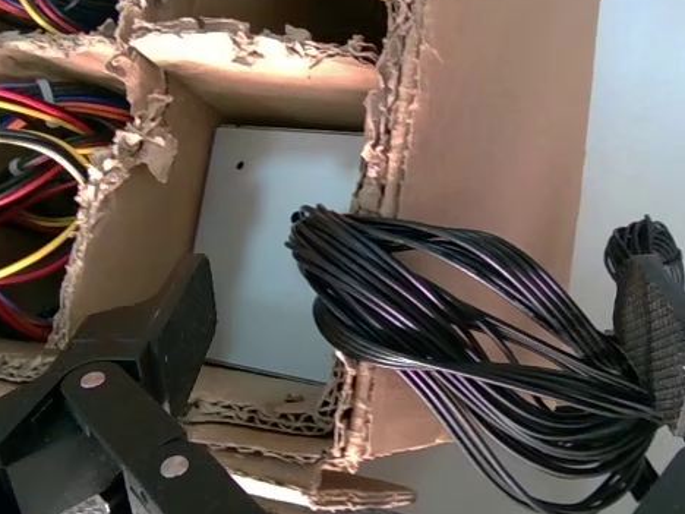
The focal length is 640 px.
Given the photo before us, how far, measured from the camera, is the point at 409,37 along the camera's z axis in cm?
15.6

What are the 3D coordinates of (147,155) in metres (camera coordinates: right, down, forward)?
(-0.060, -0.031, 0.201)

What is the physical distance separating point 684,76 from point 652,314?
0.307 meters

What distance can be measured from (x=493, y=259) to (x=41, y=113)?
0.526 feet

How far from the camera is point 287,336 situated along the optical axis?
220mm

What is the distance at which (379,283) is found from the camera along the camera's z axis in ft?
0.456

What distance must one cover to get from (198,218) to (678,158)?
29.7 centimetres

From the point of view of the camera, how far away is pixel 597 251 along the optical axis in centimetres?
37.7

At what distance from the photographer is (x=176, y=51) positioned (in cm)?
19.9

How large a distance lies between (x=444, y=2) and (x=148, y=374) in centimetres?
11.5

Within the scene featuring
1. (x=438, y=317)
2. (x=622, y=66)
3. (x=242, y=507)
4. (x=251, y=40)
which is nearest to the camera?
(x=242, y=507)

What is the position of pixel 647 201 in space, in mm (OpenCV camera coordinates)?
(186, -34, 376)

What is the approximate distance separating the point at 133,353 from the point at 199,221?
0.124 metres

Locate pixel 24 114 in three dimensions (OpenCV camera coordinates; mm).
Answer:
(-104, -46, 213)

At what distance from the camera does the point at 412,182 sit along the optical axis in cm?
15.2

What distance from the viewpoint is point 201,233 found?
235mm

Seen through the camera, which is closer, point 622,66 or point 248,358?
point 248,358

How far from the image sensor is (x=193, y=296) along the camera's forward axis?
14.8 centimetres

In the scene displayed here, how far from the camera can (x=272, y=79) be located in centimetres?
20.3

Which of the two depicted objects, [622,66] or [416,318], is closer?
[416,318]

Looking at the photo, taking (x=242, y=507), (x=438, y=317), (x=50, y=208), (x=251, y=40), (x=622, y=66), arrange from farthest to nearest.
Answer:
(x=622, y=66), (x=50, y=208), (x=251, y=40), (x=438, y=317), (x=242, y=507)

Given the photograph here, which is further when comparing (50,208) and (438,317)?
(50,208)

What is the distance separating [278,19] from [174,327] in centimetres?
19.6
